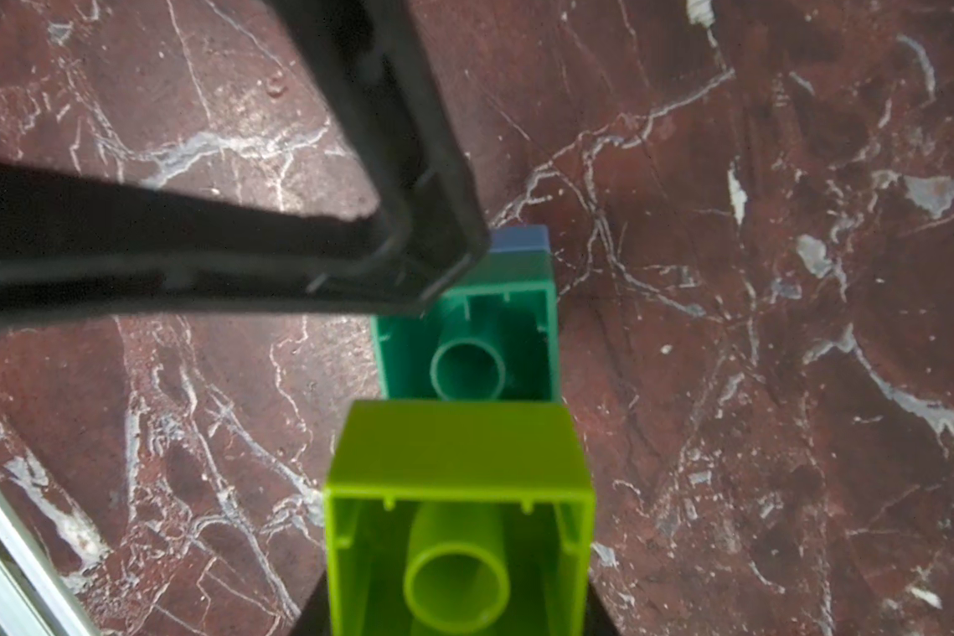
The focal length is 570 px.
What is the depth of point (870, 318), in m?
0.164
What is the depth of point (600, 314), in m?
0.176
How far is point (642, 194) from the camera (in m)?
0.164
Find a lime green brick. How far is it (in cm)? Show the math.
Location: (460, 502)
Opposite edges: (329, 588), (585, 588)
Apparent size = 585 - 329 = 256 px
Physical size ≈ 3.1 cm
Distance = focal length × physical size / apparent size = 570 × 3.1 / 256 = 6.9 cm
